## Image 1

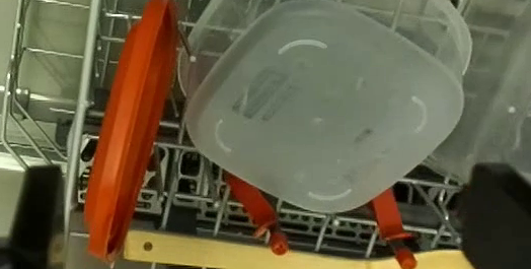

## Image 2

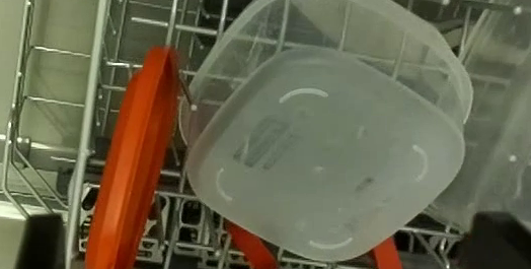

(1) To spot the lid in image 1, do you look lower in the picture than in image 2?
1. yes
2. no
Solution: 2
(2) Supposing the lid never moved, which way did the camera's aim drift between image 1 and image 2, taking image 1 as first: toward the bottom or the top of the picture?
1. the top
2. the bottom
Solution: 1
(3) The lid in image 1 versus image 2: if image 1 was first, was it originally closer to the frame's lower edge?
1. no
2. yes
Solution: 1
